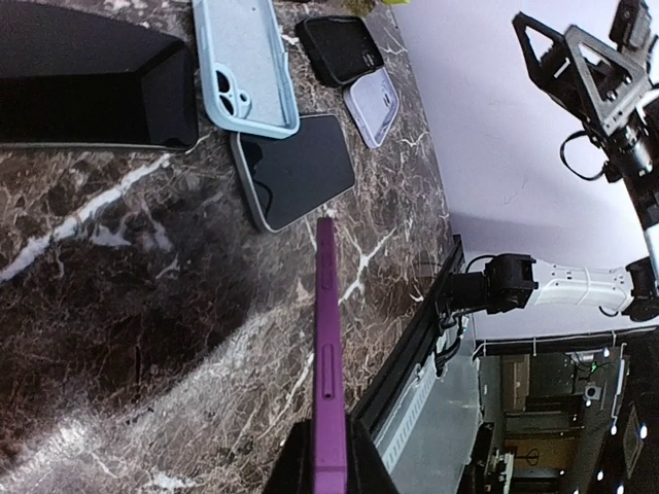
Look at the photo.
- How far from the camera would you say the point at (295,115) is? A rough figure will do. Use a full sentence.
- The picture puts the point at (295,115) at a depth of 9 in.
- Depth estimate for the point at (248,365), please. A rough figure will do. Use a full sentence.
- The distance between the lens and the point at (248,365) is 8 in.
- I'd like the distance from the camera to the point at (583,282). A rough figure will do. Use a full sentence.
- Measured from the camera, the point at (583,282) is 18 in away.
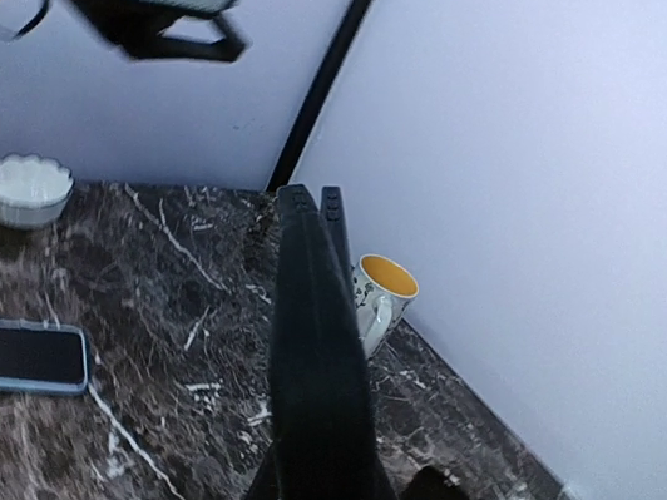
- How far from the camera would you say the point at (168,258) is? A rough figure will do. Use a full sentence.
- The picture puts the point at (168,258) at a depth of 22 in.
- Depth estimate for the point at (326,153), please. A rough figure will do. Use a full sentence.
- The distance between the lens and the point at (326,153) is 34 in.
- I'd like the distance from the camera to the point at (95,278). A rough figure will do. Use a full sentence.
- Measured from the camera, the point at (95,278) is 18 in away.
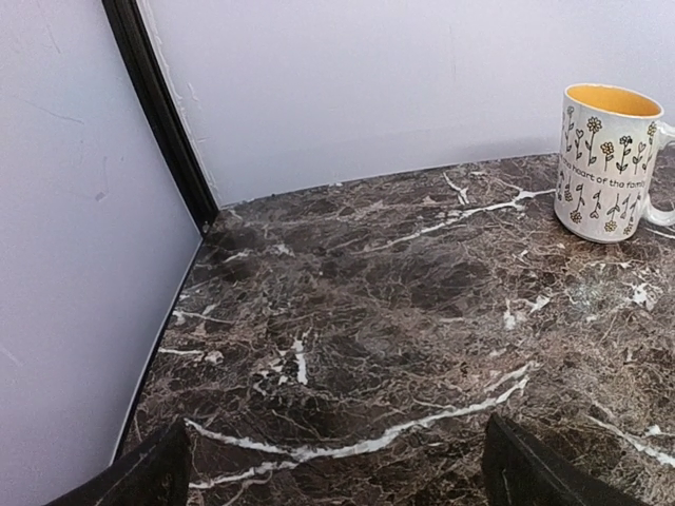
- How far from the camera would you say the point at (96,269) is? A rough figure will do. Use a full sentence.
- The picture puts the point at (96,269) at a depth of 11 in.
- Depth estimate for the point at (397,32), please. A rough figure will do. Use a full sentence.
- The distance between the lens and the point at (397,32) is 14 in.
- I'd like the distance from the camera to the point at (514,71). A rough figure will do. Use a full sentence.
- Measured from the camera, the point at (514,71) is 14 in away.
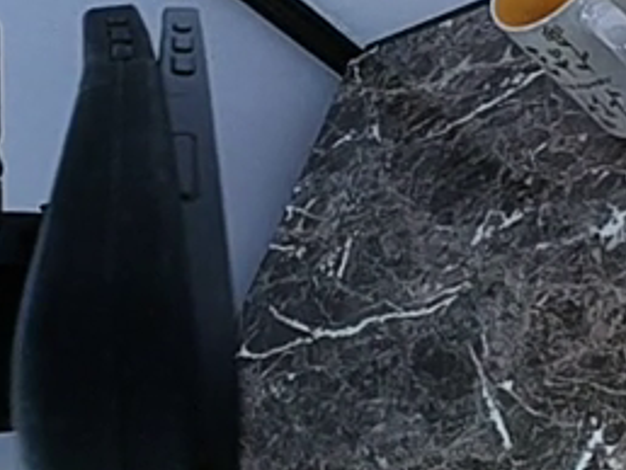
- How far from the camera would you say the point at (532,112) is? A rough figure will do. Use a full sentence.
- The picture puts the point at (532,112) at a depth of 23 in.
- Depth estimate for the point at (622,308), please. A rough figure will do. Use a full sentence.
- The distance between the lens and the point at (622,308) is 18 in.
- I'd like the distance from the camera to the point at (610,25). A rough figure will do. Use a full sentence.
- Measured from the camera, the point at (610,25) is 16 in away.
